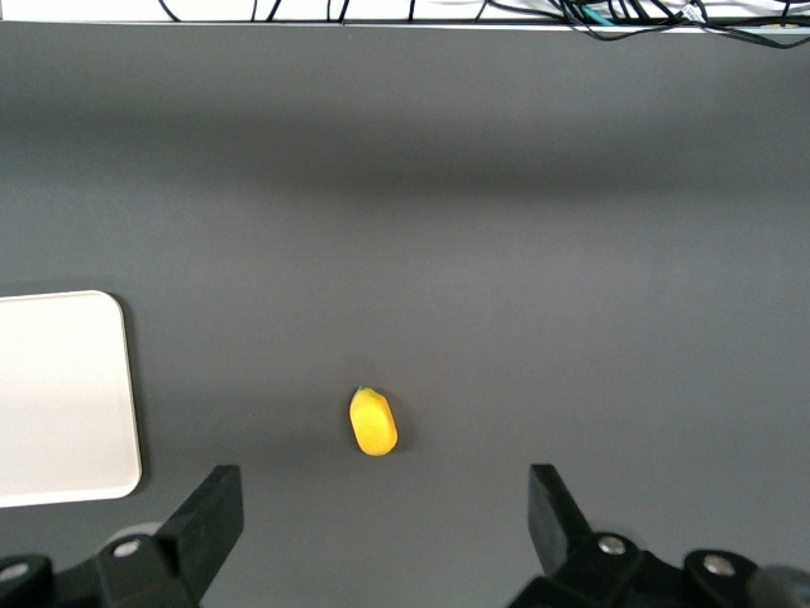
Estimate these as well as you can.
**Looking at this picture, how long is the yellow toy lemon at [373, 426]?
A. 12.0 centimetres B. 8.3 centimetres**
B.

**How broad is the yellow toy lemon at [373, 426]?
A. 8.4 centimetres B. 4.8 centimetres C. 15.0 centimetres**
B.

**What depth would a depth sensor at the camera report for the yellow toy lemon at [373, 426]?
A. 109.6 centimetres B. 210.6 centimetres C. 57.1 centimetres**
C.

